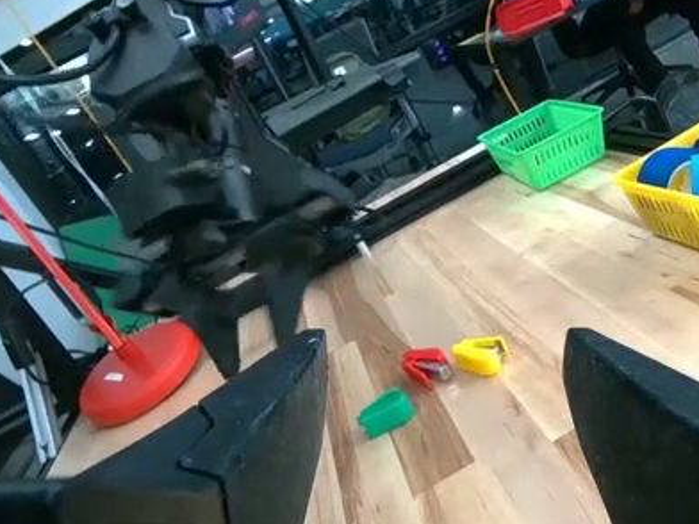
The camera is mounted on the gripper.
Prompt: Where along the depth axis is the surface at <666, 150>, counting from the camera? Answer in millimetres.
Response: 436 millimetres

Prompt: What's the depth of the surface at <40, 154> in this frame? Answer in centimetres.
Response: 334 centimetres

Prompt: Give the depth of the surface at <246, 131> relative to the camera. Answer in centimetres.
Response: 39 centimetres

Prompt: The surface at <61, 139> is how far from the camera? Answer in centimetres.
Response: 334 centimetres

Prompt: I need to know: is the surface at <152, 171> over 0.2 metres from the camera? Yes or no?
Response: yes

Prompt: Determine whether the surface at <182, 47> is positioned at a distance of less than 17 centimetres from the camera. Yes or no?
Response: no

